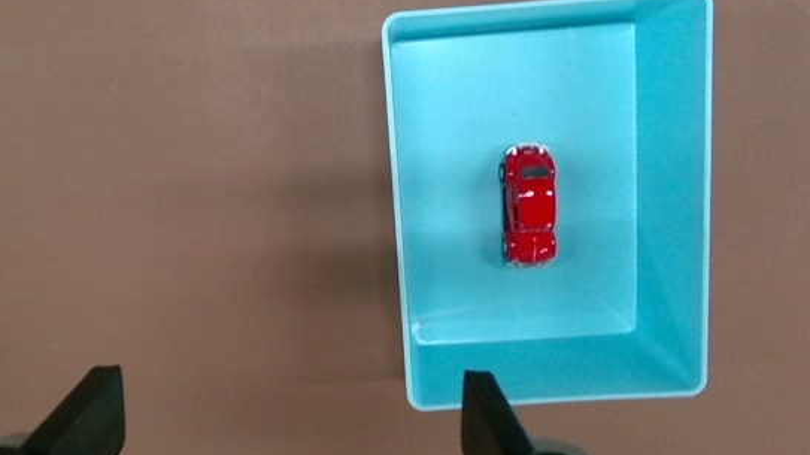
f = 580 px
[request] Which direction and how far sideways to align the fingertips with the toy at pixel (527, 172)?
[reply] Right: 0.182 m.
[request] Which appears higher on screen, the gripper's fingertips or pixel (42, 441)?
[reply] The gripper's fingertips.
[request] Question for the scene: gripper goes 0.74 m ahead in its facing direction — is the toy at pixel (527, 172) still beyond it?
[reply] No.
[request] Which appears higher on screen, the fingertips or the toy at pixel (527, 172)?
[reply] The toy at pixel (527, 172).
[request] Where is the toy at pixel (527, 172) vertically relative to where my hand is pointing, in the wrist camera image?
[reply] Up: 0.022 m.
